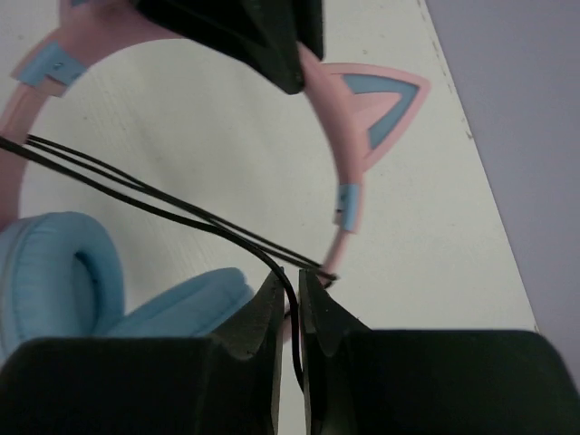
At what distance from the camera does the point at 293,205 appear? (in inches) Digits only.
17.6
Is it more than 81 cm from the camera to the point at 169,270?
no
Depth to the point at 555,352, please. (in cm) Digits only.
3.4
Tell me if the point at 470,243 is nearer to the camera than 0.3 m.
no
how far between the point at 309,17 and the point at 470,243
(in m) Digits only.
0.548
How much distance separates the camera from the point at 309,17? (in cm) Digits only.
14.8
